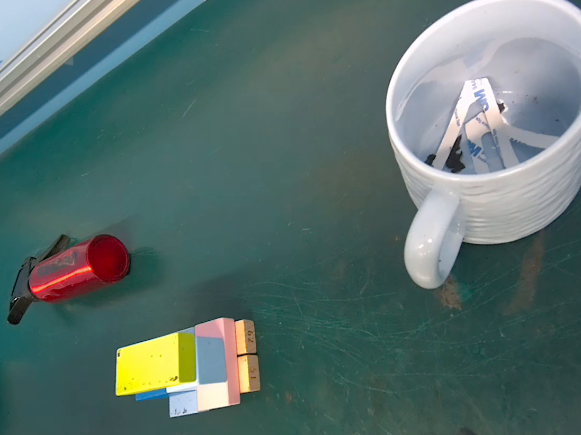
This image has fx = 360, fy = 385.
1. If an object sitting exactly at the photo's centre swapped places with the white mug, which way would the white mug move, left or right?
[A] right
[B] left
B
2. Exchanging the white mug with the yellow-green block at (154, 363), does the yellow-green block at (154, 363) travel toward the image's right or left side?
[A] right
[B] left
A
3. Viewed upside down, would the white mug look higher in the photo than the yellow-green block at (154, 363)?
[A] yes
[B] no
B
